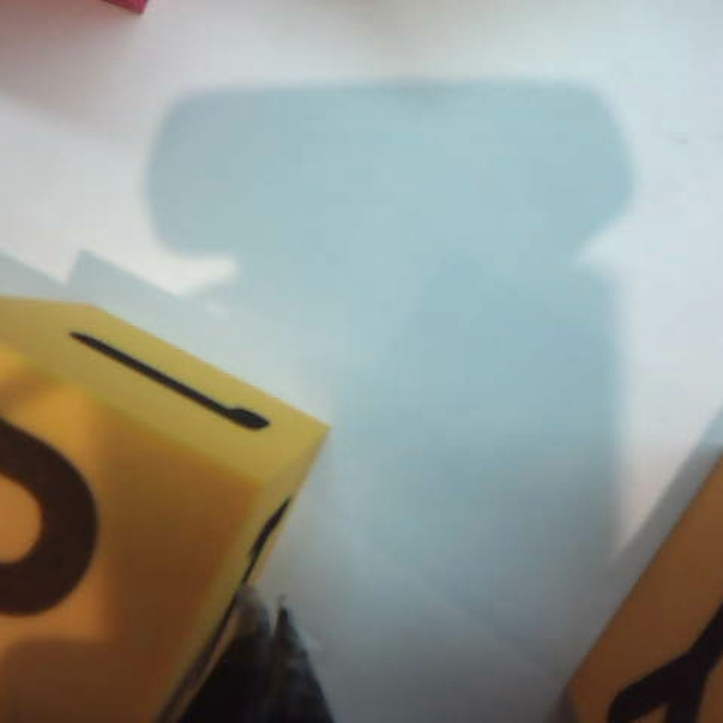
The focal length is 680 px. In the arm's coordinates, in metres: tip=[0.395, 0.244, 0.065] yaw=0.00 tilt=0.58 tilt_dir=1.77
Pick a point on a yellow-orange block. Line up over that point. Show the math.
Yellow-orange block: pixel (24, 529)
Going straight down, the gripper lands at: (307, 567)
Offset right in the image: about -0.023 m
Offset up in the image: about 0.017 m
Image right, in the arm's axes = (cos(yaw), sin(yaw)) = (cos(0.00), sin(0.00)) = (1.000, 0.000)
Image up, in the arm's axes = (-sin(yaw), cos(yaw)) = (0.000, 1.000)
Move = offset right * image right + offset up * image up = -0.023 * (1.000, 0.000) + 0.017 * (0.000, 1.000) = (-0.023, 0.017) m
Target = tip + move = (0.395, 0.244) + (-0.023, 0.017) = (0.372, 0.261) m
Length of the move = sqrt((-0.023)^2 + 0.017^2) = 0.029 m
Lined up before the move (within 0.02 m)? 0.029 >= 0.02, so no
